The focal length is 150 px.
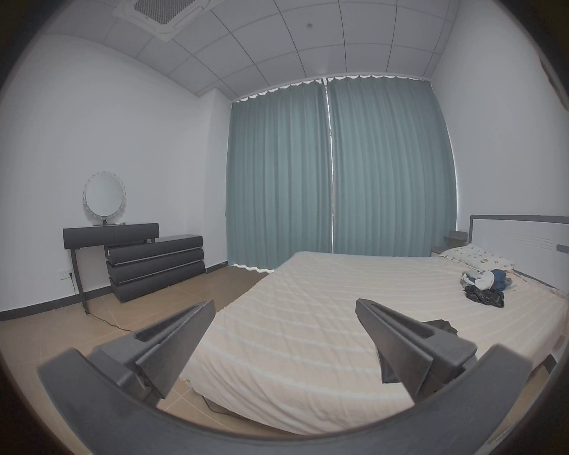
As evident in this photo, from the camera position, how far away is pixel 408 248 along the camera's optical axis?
156.4cm

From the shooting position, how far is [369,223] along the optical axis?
1716mm

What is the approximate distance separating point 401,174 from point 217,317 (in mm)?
2195

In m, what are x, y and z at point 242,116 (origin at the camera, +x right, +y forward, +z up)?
(-0.698, 2.189, 1.879)

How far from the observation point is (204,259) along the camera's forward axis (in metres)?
2.010

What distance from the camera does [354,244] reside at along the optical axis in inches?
70.74

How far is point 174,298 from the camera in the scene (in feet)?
4.164

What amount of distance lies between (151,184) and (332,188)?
2285 mm

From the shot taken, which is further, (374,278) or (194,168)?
(194,168)

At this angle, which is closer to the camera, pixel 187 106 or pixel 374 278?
pixel 374 278

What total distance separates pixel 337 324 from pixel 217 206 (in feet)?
7.303

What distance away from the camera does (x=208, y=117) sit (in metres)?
1.866

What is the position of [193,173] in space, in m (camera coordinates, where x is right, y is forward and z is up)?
(-1.336, 1.976, 0.800)

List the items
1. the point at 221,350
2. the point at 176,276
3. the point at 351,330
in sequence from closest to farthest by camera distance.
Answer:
the point at 221,350 → the point at 351,330 → the point at 176,276

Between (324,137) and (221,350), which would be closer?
(221,350)

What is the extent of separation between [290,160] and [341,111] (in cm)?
99.3

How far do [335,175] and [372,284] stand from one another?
1.417 meters

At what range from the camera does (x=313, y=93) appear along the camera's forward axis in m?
1.776

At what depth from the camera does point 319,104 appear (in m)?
1.769

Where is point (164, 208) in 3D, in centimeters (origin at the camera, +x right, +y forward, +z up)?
(-159.1, 171.0, 26.0)

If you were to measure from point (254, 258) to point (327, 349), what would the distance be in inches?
79.54

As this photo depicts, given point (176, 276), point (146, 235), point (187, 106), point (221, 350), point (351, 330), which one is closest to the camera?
point (221, 350)

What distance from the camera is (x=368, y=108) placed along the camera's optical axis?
1571 millimetres
